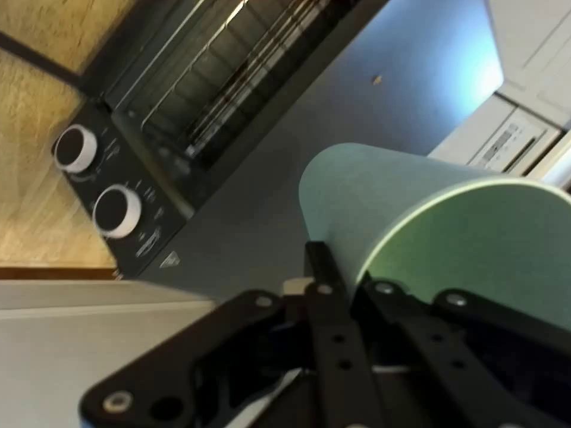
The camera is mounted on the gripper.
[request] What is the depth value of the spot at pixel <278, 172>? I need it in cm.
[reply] ~34.4cm.
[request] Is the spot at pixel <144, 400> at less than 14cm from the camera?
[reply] Yes.
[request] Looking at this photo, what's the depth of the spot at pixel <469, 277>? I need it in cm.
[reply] ~19.6cm.
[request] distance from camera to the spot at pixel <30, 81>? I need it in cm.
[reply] ~39.5cm.
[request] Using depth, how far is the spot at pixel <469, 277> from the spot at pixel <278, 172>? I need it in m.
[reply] ~0.181m.
